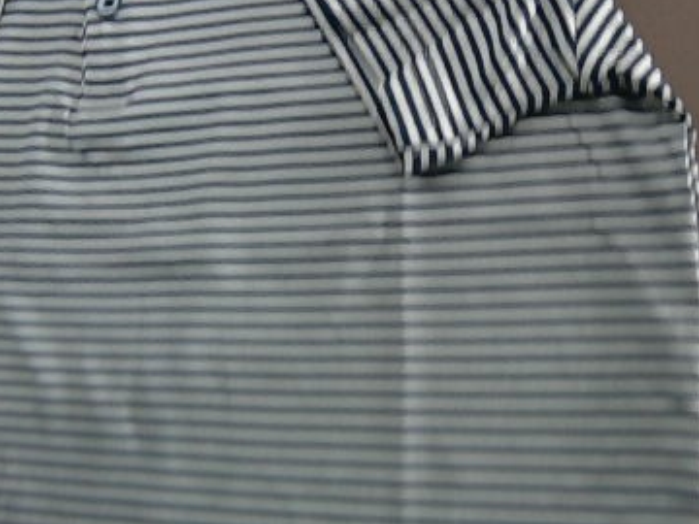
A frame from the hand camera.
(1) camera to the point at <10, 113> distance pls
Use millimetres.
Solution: Close to 417 millimetres.
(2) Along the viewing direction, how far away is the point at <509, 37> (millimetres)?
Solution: The point at <509, 37> sits about 330 millimetres away.
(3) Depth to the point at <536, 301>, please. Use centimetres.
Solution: The point at <536, 301> sits about 32.0 centimetres away.
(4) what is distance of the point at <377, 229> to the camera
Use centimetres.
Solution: 34.4 centimetres or so.
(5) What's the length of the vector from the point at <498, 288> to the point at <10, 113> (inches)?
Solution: It comes to 9.3 inches.
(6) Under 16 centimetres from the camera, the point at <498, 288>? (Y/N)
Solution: N
